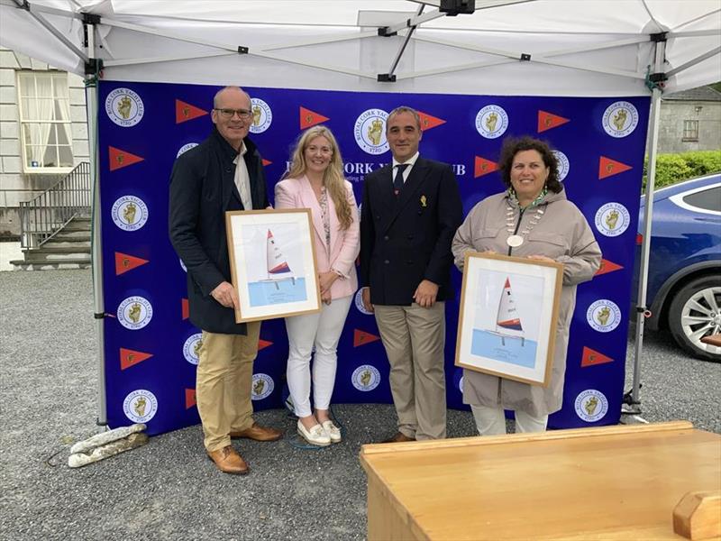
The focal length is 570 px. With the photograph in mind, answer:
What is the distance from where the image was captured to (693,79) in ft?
12.1

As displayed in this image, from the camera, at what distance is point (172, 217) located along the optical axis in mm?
3064

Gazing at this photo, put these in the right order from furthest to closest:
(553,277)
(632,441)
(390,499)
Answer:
(553,277) > (632,441) > (390,499)

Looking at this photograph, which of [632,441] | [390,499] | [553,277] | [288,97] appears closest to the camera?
[390,499]

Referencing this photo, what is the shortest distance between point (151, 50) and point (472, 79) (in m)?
2.07

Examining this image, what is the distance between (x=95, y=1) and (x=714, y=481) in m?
3.53

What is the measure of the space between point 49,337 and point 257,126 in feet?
12.8

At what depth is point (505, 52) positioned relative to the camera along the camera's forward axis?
12.2 feet

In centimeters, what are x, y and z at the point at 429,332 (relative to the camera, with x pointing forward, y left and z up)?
(338, -41, -37)

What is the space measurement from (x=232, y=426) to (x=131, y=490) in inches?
29.8

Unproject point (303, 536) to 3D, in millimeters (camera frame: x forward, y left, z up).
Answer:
(2758, 276, -1281)

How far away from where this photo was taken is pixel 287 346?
14.0ft

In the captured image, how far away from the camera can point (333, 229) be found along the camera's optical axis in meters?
3.49

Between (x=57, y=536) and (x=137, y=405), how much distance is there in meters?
1.16

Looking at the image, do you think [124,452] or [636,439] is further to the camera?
[124,452]

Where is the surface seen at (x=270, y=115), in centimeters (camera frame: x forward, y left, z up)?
(388, 61, 105)

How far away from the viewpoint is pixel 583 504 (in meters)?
1.24

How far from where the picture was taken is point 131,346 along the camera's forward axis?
3.75 metres

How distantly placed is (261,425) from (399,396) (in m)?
1.09

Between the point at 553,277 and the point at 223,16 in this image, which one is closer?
the point at 553,277

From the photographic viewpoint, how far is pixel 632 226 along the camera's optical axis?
4.00m

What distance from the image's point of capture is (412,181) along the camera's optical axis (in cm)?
334

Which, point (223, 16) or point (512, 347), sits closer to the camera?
point (512, 347)
